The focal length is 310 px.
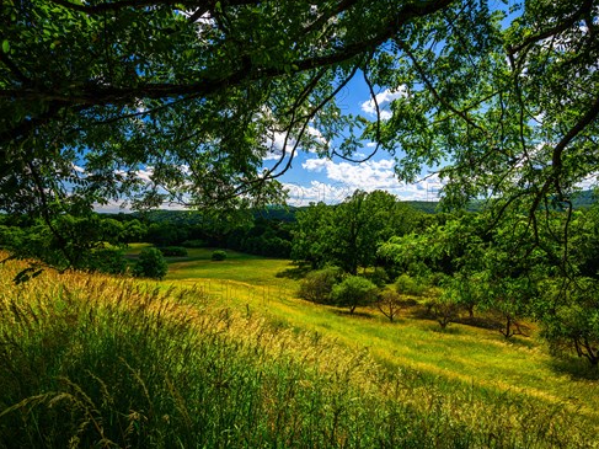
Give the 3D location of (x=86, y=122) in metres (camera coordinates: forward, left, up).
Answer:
(2.59, 1.74, 0.83)

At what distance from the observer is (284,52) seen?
2.19 meters

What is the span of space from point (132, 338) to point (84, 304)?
5.05ft

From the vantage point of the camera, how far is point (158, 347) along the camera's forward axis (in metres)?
3.61

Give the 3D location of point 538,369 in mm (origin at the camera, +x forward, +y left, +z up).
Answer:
(21774, -16710, -10187)

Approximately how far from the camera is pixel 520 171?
5.33 m

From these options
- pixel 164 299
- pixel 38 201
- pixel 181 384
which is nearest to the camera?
pixel 38 201

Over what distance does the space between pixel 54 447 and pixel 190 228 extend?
2.63m

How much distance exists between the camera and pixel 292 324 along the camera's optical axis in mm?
14475

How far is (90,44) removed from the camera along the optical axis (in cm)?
244

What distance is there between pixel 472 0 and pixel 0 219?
5343 mm

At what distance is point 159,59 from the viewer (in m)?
2.56

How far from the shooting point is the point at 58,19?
3409 mm

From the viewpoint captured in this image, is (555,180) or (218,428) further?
(555,180)

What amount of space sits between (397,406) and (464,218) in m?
5.35

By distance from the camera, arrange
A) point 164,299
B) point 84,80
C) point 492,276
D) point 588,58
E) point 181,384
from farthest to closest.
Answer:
point 492,276 > point 164,299 > point 588,58 > point 181,384 > point 84,80

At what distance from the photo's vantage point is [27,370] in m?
2.70

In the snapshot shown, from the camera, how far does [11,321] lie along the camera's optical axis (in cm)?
383

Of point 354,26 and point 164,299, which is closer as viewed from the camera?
point 354,26

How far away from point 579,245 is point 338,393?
7.03 m

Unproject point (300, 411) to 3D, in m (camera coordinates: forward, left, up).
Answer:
(3.39, -0.01, -2.04)

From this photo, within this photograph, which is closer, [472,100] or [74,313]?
[74,313]

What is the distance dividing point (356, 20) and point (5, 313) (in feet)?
17.0
